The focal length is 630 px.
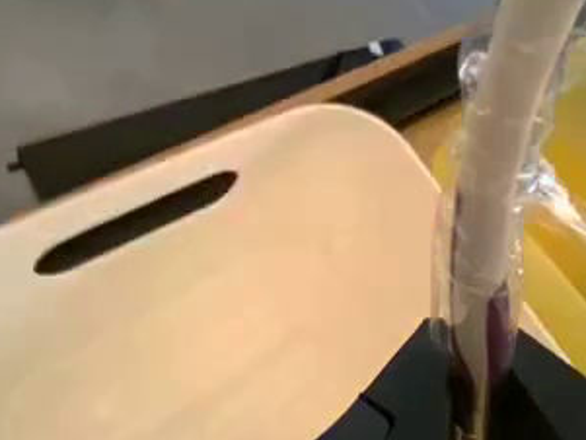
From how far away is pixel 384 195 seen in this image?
0.619 ft

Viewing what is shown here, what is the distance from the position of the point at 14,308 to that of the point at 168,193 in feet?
0.152

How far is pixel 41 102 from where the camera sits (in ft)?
3.995

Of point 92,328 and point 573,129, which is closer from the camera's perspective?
point 92,328

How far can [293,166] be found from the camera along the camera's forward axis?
0.623 ft

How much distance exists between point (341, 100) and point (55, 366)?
146mm

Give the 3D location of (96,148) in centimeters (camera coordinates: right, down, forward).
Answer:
(-17.7, -6.5, 62.2)

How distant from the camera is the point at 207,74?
131.6 cm

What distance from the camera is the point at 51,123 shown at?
120.1 centimetres

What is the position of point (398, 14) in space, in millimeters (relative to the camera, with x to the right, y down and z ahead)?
(255, -493, 1505)

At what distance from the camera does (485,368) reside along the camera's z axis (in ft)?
0.285

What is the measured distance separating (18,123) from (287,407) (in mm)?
1104

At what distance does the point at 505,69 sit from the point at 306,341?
0.169 metres

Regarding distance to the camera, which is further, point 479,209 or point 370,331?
point 370,331

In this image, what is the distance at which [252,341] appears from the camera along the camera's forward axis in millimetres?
223

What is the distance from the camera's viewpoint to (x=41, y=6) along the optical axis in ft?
4.304

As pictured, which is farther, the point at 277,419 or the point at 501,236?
the point at 277,419

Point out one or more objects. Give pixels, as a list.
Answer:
- crinkled clear wrapper (526,96)
